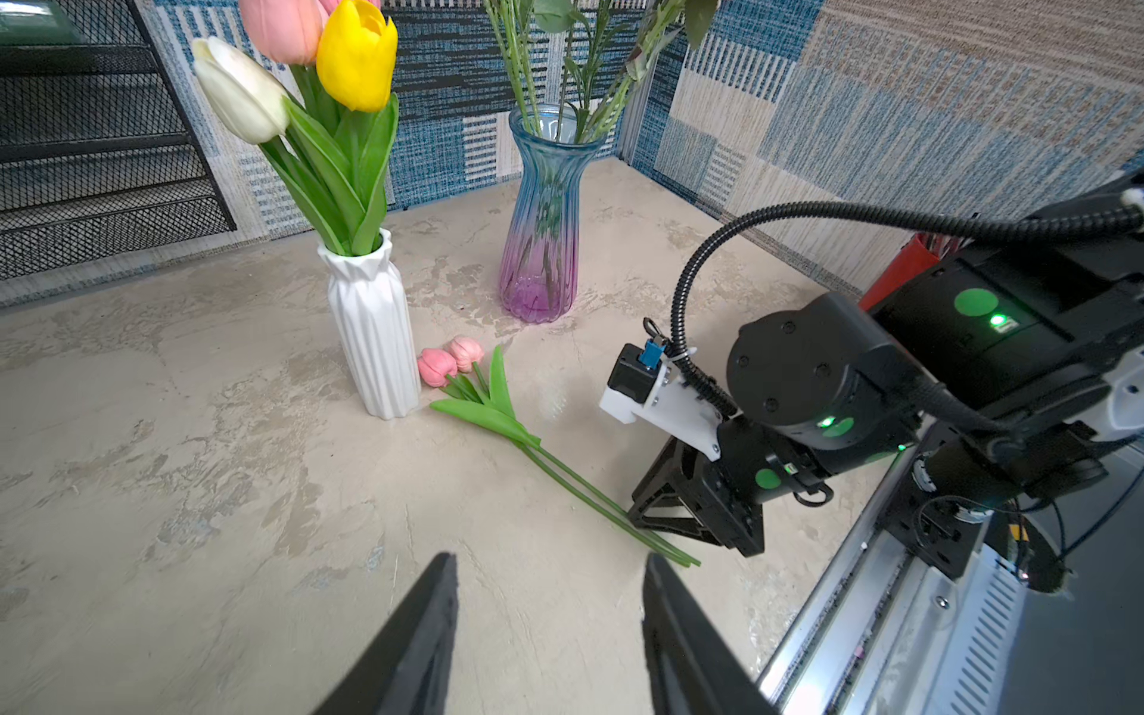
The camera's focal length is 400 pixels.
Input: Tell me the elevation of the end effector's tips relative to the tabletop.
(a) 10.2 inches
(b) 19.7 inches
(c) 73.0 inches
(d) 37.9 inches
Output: (a)
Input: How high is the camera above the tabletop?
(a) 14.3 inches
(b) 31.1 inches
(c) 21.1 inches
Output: (a)
